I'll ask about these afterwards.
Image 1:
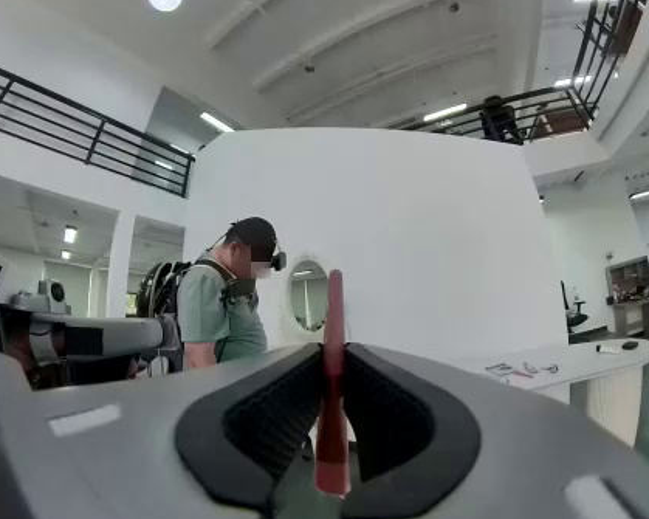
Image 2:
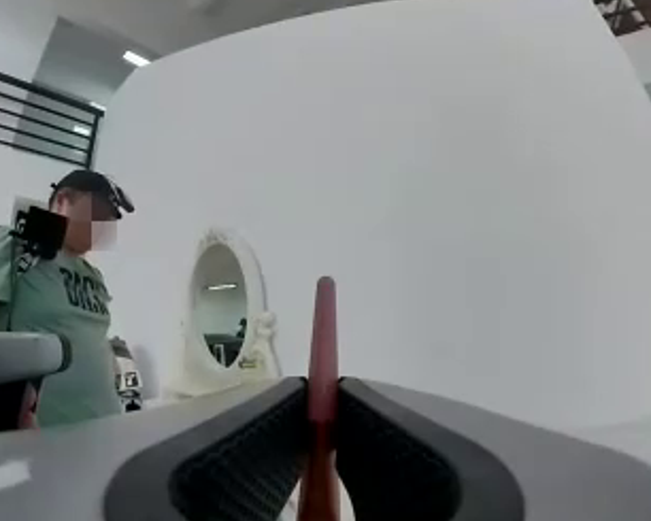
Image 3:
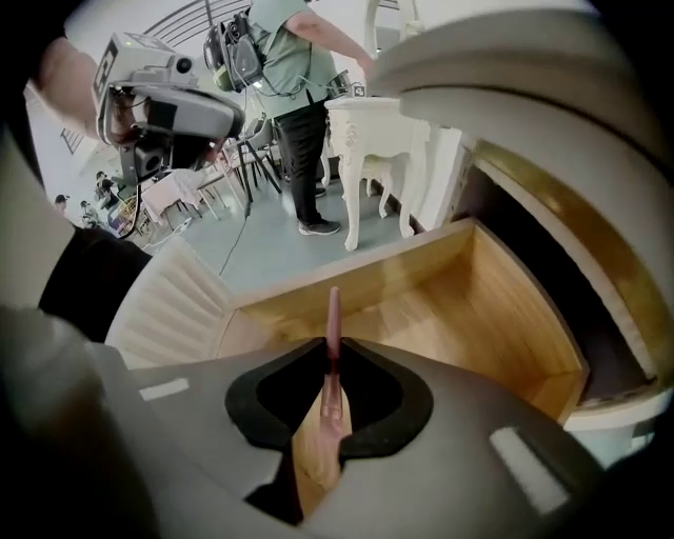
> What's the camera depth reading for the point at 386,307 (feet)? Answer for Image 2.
roughly 3.4ft
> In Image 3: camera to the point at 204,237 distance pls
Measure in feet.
roughly 4.4ft
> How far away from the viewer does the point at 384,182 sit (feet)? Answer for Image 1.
roughly 5.5ft
